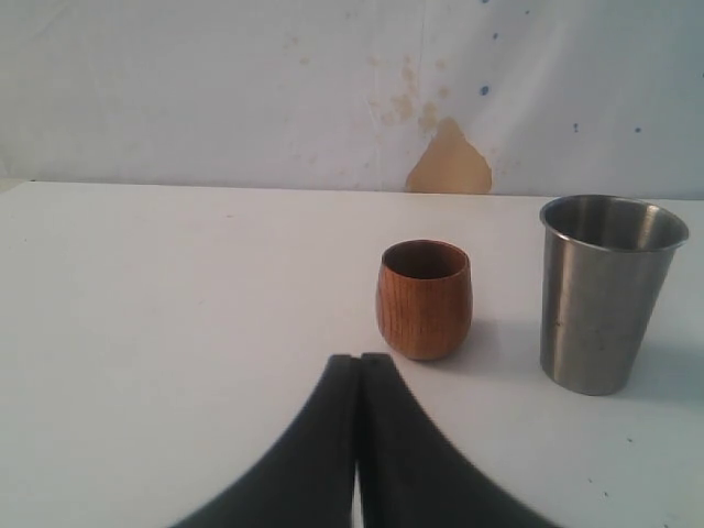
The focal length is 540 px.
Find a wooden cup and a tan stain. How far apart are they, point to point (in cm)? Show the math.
Wooden cup: at (424, 292), depth ≈ 37.6 cm
Tan stain: at (451, 165), depth ≈ 71.2 cm
Gap in the image plane ≈ 15.7 cm
Depth gap = 71.2 − 37.6 = 33.6 cm
Distance = √(gap in the image plane² + depth gap²) = √(15.7² + 33.6²) = 37.1 cm
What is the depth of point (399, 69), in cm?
66.4
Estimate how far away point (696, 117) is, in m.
0.638
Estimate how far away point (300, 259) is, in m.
0.575
